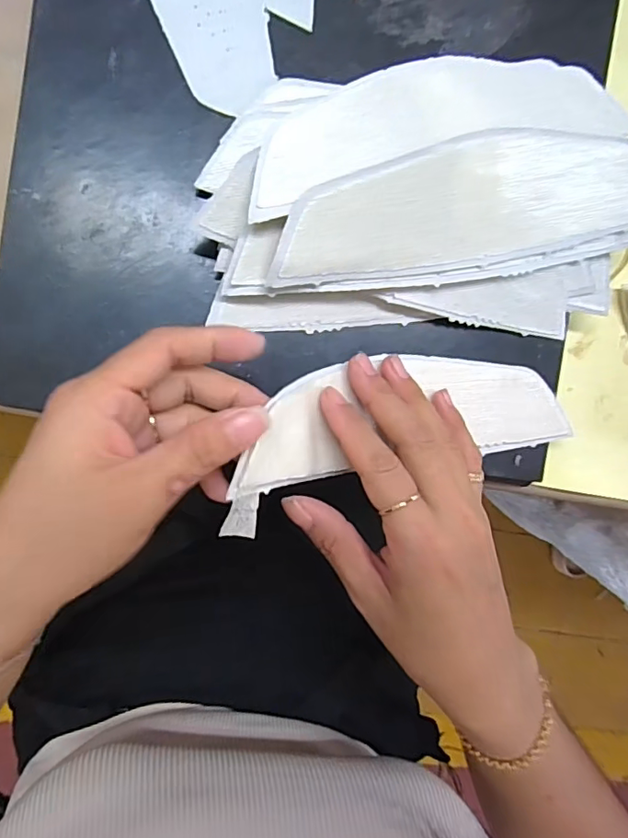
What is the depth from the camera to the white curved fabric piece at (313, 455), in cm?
26.0
